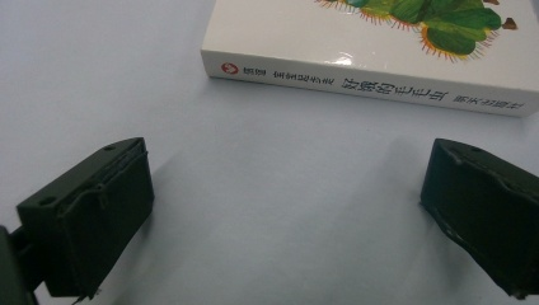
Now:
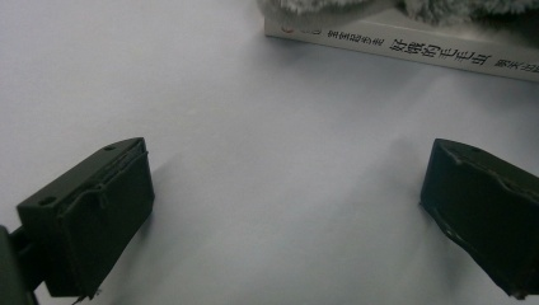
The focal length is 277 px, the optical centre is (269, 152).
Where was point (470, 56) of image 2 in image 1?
[427, 93]
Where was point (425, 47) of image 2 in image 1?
[378, 85]
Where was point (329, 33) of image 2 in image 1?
[275, 74]
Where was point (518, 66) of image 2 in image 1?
[477, 102]
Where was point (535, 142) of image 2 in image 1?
hidden
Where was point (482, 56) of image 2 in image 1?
[439, 93]
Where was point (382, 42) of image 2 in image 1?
[332, 81]
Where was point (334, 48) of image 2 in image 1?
[284, 88]
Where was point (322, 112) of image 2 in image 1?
[268, 164]
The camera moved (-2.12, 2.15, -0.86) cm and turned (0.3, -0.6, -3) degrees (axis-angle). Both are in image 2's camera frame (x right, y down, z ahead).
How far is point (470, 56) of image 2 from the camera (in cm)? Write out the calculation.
In image 1: (427, 93)
Lens distortion: small
Without the rotation = (427, 93) rotated by (-0.3, 0.6, 3) degrees = (434, 103)
Parallax in y = 103 − 56 = 47 px
Pixels from centre = 103 − 152 = -49 px
Depth = (focal length × move down − pixels from centre × move ahead) ÷ parallax = (277 × 2.15 − (-49) × (-0.86)) ÷ 47 = (595.55 − 42.14) ÷ 47 = 553.41 ÷ 47 = 11.8 cm
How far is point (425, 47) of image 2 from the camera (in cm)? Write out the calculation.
In image 1: (378, 85)
Lens distortion: small
Without the rotation = (378, 85) rotated by (-0.3, 0.6, 3) degrees = (385, 92)
Parallax in y = 92 − 47 = 45 px
Pixels from centre = 92 − 152 = -60 px
Depth = (focal length × move down − pixels from centre × move ahead) ÷ parallax = (277 × 2.15 − (-60) × (-0.86)) ÷ 45 = (595.55 − 51.6) ÷ 45 = 543.95 ÷ 45 = 12.1 cm
